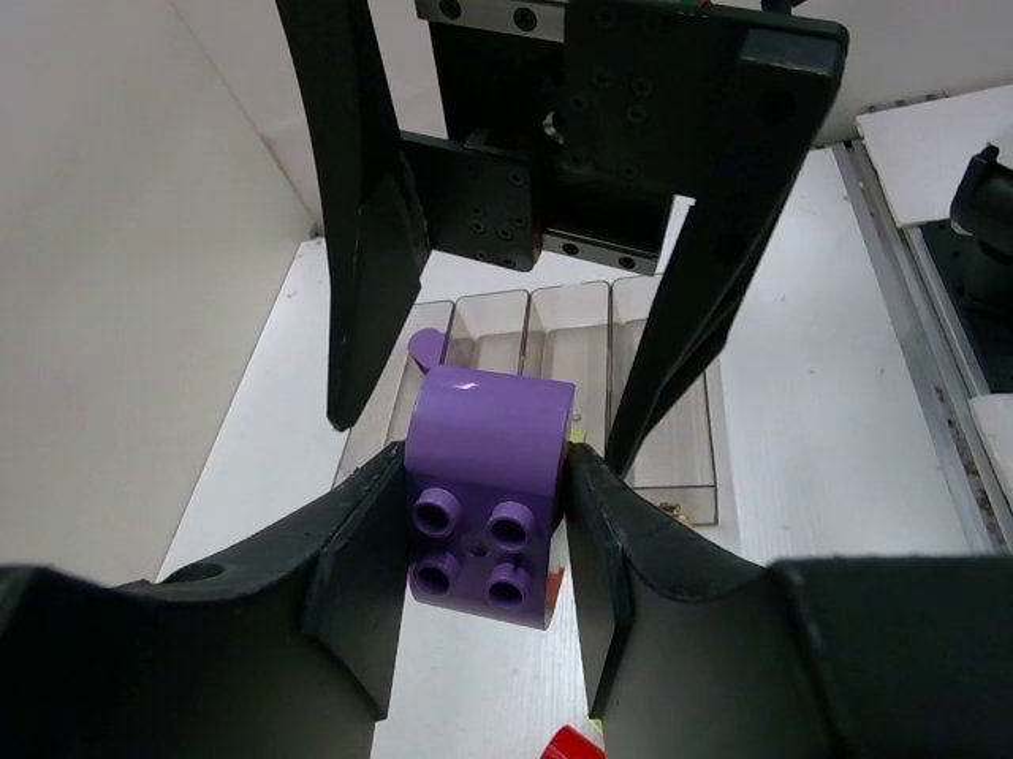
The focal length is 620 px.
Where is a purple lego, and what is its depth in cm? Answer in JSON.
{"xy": [486, 434], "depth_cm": 12.3}
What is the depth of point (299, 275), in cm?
84.1
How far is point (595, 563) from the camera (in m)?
0.089
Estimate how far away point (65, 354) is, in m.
0.534
